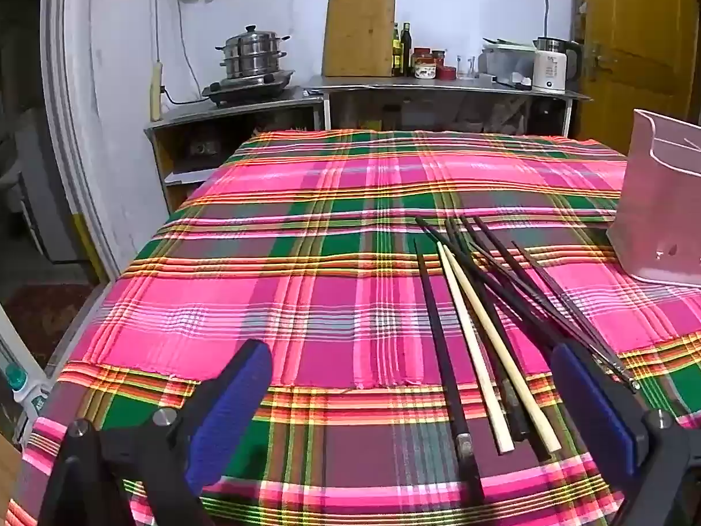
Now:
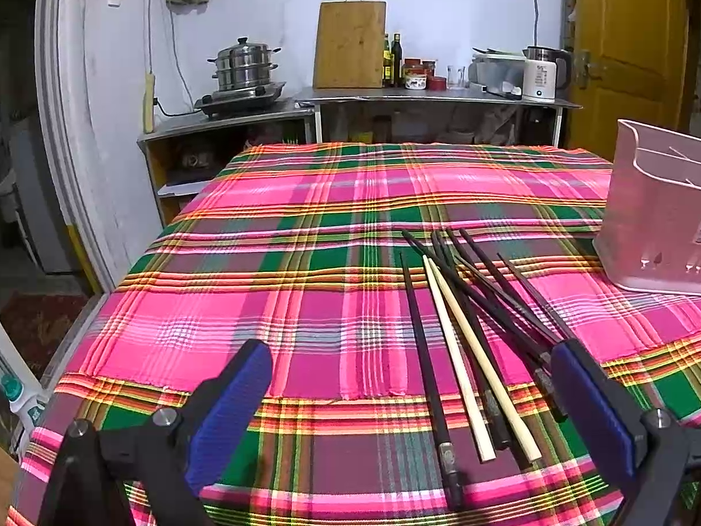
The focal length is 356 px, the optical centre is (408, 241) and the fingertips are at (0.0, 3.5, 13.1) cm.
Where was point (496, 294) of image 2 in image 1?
[512, 282]
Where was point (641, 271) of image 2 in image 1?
[656, 262]
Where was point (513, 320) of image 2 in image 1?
[530, 308]
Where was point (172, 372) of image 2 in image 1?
[179, 360]
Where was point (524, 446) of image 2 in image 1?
[543, 437]
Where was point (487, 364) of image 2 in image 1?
[504, 353]
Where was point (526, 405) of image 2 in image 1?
[544, 395]
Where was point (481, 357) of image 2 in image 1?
[499, 345]
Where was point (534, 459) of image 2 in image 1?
[554, 451]
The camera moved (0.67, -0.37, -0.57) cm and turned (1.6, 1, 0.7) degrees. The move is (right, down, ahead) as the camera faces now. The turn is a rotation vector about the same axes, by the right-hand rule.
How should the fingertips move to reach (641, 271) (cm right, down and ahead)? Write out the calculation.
Match in image 1: (656, 262)
Lens distortion: too large to triangulate
Estimated depth: about 27.2 cm
Right of the camera: about 21.2 cm
Down from the camera: about 2.6 cm
From the fingertips = (right, down, depth) - fingertips = (21.2, 2.6, 27.2) - (0.0, 3.5, 13.1) = (21.2, -0.9, 14.1) cm
Between the fingers? no
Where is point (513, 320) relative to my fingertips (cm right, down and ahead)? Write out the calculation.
Match in image 1: (530, 308)
Lens distortion: too large to triangulate
Estimated depth: about 24.9 cm
Right of the camera: about 7.7 cm
Down from the camera: about 5.7 cm
From the fingertips = (right, down, depth) - fingertips = (7.7, 5.7, 24.9) - (0.0, 3.5, 13.1) = (7.7, 2.2, 11.8) cm
Between the fingers? no
